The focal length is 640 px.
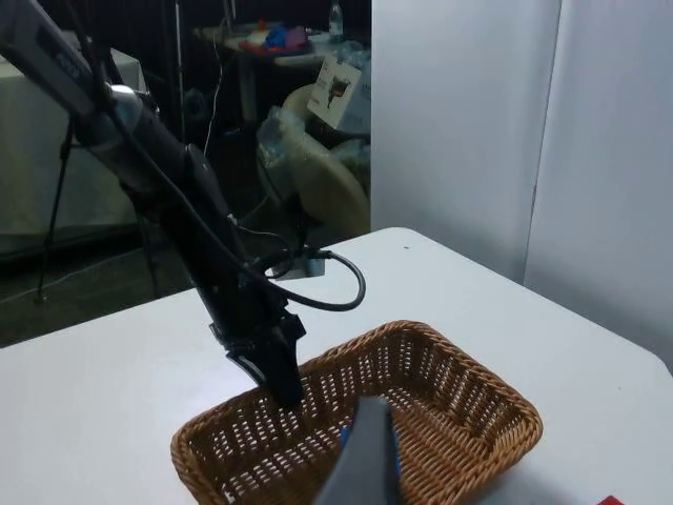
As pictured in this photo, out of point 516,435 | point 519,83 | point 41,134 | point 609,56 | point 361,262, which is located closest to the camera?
point 516,435

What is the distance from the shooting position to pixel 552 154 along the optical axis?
2.985 ft

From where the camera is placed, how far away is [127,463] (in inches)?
24.95

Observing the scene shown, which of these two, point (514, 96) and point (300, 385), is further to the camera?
point (514, 96)

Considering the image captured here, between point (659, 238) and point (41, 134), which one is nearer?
point (659, 238)

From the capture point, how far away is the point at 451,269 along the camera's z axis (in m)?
1.00

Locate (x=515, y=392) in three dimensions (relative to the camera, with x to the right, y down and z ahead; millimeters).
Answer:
(174, 118, 620)

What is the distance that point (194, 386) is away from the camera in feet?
2.43

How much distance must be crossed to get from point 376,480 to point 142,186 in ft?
1.47

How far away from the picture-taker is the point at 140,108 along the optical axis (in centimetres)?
47.6

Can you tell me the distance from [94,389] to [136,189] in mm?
330

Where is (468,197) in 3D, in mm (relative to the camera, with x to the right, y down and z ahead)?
(224, -124, 1081)

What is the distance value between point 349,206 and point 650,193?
1.45 meters

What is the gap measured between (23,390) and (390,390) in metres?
0.42

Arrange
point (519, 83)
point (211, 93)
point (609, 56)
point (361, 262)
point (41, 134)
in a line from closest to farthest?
point (609, 56) → point (519, 83) → point (361, 262) → point (41, 134) → point (211, 93)

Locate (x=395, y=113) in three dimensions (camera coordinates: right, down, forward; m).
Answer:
(0.112, -0.292, 1.185)

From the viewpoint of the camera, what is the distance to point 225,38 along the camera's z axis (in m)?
3.19

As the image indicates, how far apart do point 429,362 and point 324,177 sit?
5.457ft

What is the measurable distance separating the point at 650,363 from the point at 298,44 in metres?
2.54

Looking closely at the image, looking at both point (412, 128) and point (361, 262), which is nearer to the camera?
point (361, 262)

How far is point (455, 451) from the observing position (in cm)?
63.0

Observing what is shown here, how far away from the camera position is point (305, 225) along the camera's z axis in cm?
254.0

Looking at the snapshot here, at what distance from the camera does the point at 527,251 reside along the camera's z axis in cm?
100.5
